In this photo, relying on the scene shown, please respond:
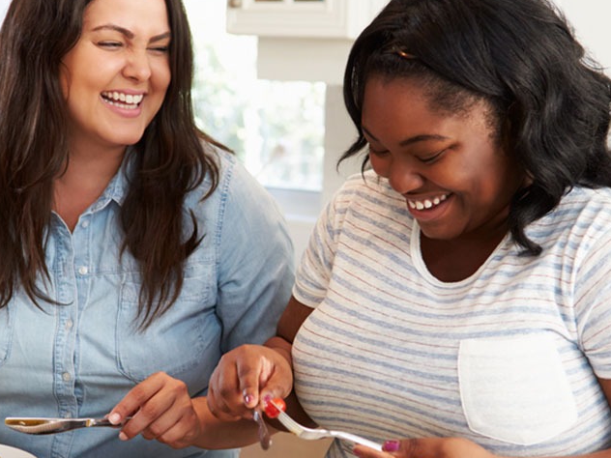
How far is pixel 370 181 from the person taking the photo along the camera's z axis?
1557 millimetres

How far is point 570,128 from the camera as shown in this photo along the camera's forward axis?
1305mm

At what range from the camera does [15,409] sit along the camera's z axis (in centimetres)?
168

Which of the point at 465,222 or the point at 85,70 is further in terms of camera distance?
the point at 85,70

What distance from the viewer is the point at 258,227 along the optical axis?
69.7 inches

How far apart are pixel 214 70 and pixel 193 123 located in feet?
5.29

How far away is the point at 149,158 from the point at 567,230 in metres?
0.75

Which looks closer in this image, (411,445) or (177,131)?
(411,445)

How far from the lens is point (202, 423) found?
1549mm

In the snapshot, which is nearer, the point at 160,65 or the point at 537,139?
the point at 537,139

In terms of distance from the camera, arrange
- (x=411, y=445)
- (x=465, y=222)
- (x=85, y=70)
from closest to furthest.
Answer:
(x=411, y=445)
(x=465, y=222)
(x=85, y=70)

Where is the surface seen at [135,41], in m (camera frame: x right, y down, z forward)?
(-0.27, -0.29, 1.67)

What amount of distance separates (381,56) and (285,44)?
126 cm

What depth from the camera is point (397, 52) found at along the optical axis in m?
1.28

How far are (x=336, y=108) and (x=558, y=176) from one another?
160 centimetres

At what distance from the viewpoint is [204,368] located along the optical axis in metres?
1.75

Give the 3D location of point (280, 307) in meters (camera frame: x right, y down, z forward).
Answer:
(-0.04, 0.13, 1.76)

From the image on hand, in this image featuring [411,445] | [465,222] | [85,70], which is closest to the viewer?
[411,445]

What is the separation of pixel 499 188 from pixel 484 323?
0.17 metres

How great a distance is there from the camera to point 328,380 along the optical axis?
4.65 feet

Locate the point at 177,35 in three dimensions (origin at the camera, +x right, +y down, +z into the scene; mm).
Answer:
(-207, -313, 1727)

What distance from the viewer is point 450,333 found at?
51.8 inches

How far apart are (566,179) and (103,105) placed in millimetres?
737
